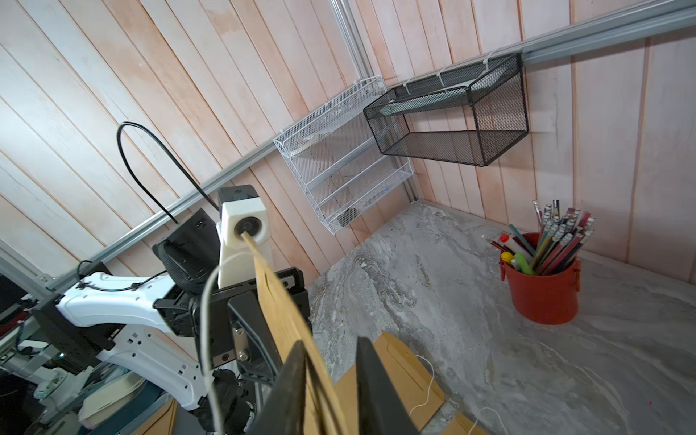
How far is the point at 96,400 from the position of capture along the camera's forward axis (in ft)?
2.262

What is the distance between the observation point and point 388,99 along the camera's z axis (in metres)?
0.667

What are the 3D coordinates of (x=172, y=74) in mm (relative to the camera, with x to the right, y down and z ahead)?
(-403, -326, 609)

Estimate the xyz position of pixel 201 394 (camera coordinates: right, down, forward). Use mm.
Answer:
(-251, 318, 460)

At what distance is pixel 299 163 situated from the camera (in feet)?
2.352

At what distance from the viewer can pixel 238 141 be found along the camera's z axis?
27.34 inches

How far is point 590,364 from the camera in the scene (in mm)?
357

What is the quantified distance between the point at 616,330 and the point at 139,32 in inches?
42.06

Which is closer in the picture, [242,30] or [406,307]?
[406,307]

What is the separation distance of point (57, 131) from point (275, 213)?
532 mm

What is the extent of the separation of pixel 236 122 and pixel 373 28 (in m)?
0.452

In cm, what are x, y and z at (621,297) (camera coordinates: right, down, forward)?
(46.9, 12.6, 39.6)

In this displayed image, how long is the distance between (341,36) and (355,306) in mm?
732

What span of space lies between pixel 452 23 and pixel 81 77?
2.693ft

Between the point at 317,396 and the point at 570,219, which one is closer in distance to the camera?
the point at 317,396

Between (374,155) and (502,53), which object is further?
(374,155)

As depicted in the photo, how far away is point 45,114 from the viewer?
549 millimetres

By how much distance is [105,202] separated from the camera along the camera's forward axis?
623 millimetres

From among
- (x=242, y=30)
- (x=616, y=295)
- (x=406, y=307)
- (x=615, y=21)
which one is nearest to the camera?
(x=615, y=21)

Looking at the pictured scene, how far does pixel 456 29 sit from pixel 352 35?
0.335m

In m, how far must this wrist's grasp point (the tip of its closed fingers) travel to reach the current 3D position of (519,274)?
0.426

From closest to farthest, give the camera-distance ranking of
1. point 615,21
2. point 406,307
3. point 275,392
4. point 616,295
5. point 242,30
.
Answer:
point 275,392 < point 615,21 < point 616,295 < point 406,307 < point 242,30

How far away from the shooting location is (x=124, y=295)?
0.326 meters

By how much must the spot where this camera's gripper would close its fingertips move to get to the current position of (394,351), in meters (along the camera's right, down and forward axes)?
(0.128, 0.220, 0.420)

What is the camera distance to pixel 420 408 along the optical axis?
1.368 feet

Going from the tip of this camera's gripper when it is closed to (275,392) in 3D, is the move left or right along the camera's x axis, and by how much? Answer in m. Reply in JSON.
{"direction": "left", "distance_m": 0.017}

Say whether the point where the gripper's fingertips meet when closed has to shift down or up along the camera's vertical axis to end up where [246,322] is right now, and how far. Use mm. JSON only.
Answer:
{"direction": "down", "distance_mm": 26}
